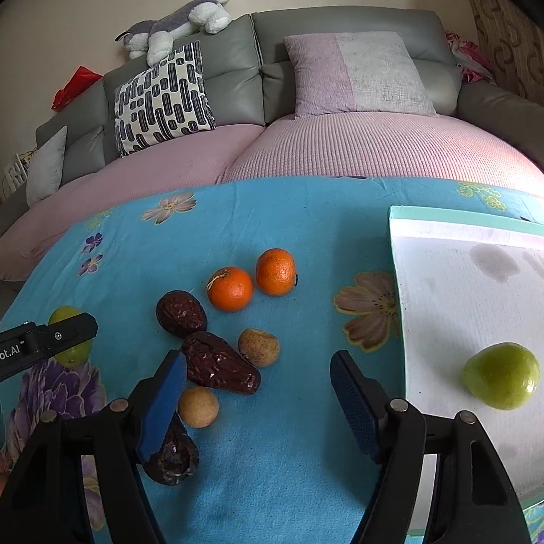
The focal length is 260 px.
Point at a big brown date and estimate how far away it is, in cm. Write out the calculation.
Pixel: (214, 365)
Endpoints: (180, 350), (261, 379)
Size in the image = sqrt((261 - 180)^2 + (379 - 350)^2) = 86 px
True size: about 5.2 cm
Depth = focal length * true size / size in the image = 260 * 5.2 / 86 = 15.7 cm
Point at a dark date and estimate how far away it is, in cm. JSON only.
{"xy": [177, 460], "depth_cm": 10.5}
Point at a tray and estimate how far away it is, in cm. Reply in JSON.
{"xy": [467, 312], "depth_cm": 13.9}
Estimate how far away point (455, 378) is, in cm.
11.6
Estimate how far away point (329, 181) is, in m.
0.291
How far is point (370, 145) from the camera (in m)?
0.355
